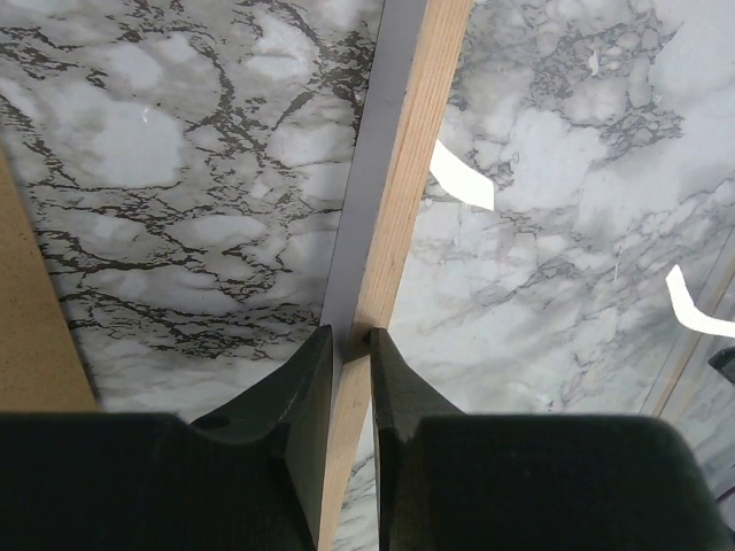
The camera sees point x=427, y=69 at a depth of 0.125 metres.
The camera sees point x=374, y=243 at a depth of 0.135 metres.
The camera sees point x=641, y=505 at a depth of 0.030 metres.
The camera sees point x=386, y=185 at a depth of 0.130 metres.
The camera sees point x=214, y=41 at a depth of 0.110 metres.
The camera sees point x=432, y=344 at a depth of 0.199 metres.
